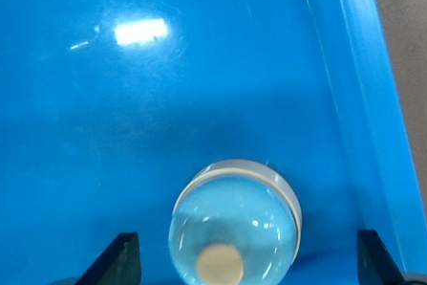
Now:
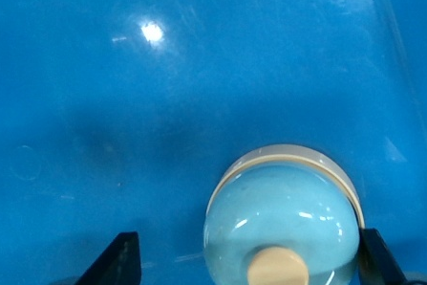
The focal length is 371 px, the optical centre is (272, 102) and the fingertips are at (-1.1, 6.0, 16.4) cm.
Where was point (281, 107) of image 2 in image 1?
[240, 123]
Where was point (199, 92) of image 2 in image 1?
[173, 102]
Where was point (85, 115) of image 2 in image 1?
[75, 116]
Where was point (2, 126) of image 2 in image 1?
[0, 123]
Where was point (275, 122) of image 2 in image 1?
[236, 136]
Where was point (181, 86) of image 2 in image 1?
[157, 94]
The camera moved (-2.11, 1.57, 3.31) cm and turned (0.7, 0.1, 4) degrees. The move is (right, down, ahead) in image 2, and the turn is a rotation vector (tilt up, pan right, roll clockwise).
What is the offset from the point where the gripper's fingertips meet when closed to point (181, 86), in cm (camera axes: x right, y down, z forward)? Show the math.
Same point in image 1: (157, 94)
Lens distortion: small
With the camera's turn undone = (157, 94) rotated by (-0.7, -0.1, -4) degrees = (156, 107)
Parallax in x = 156 − 181 = -25 px
Pixels from centre = 156 − 272 = -116 px
Depth = (focal length × move right − pixels from centre × move ahead) ÷ parallax = (371 × (-2.11) − (-116) × 3.31) ÷ (-25) = (-782.81 − (-383.96)) ÷ (-25) = -398.85 ÷ (-25) = 16.0 cm
Right of the camera = (x − centre x) × depth ÷ focal length = (181 − 272) × 16.0 ÷ 371 = -3.9 cm
Down from the camera = (y − centre y) × depth ÷ focal length = (86 − 102) × 16.0 ÷ 371 = -0.7 cm
From the fingertips = (right, down, depth) − fingertips = (-3.9, -0.7, 16.0) − (-1.1, 6.0, 16.4) = (-2.8, -6.7, -0.4) cm
Between the fingers? no
